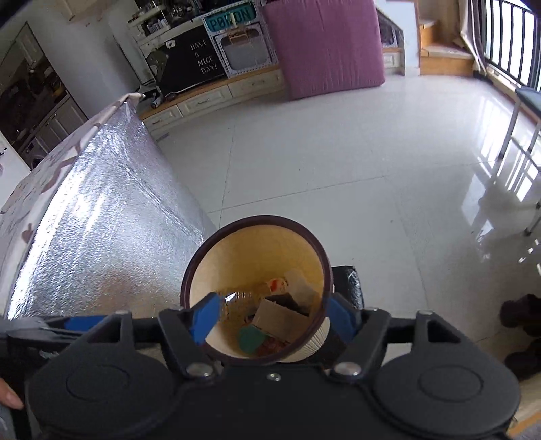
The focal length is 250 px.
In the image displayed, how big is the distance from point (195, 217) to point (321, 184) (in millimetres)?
664

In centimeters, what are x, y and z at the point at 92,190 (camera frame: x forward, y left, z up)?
(33.9, 31.3, 7.6)

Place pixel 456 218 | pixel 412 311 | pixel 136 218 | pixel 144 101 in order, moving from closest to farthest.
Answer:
pixel 136 218, pixel 412 311, pixel 456 218, pixel 144 101

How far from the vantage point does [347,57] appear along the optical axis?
1.343 meters

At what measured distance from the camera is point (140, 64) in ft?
5.798

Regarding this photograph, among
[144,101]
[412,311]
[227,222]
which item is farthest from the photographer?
[144,101]

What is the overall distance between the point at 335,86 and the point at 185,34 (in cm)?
121.8

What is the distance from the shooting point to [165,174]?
573mm

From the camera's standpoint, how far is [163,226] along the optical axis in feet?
1.689

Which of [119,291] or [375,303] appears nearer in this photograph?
[119,291]

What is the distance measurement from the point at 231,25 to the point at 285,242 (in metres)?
1.731

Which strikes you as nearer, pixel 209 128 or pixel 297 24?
pixel 297 24

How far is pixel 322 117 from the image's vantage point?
4.756 ft

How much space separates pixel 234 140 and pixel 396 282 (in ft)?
4.229

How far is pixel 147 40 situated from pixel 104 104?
28.58 inches

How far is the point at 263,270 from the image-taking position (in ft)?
1.797

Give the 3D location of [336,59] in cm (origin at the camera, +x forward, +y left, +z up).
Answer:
(135.8, -39.7, 117.4)

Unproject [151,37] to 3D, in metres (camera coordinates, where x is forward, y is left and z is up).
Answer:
(1.346, 0.994, 1.563)

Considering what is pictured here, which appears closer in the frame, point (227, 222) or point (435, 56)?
point (227, 222)

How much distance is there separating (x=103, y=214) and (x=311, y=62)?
1.607 meters

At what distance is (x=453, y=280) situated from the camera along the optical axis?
2.406 ft

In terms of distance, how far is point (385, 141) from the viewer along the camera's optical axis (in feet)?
3.903

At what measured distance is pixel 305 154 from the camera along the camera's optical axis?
1283 millimetres
